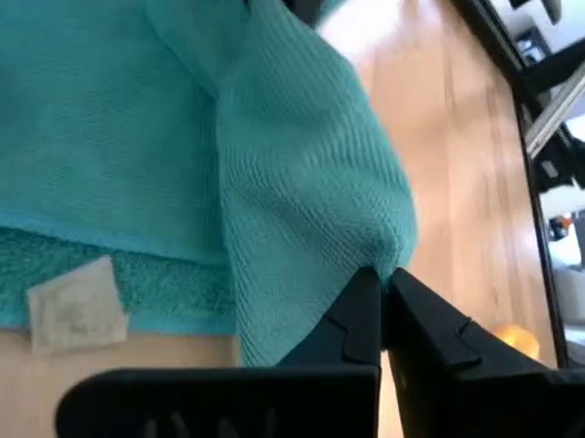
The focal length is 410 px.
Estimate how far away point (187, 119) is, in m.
0.15
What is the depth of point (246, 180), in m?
0.12
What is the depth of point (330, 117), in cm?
11.1
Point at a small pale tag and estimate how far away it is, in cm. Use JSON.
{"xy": [79, 319], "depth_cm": 10.6}
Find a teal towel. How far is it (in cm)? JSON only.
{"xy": [162, 141], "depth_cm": 13.6}
